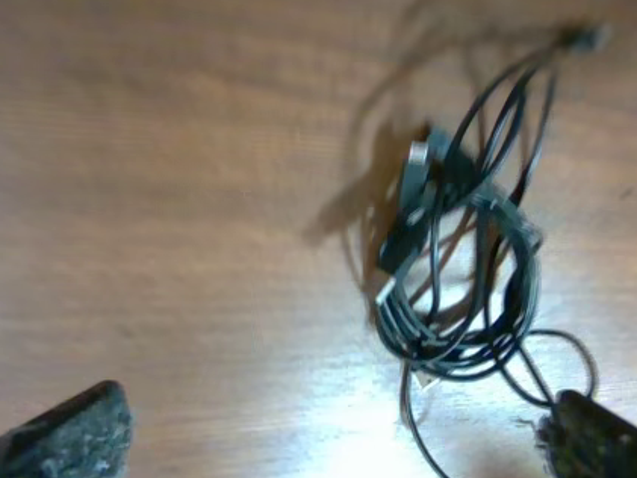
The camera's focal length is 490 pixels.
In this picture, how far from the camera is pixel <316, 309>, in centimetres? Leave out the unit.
24.9
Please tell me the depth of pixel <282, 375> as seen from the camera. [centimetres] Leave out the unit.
25.6
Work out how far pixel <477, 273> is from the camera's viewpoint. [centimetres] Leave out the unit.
26.8
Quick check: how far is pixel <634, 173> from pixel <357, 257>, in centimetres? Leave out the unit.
17.8
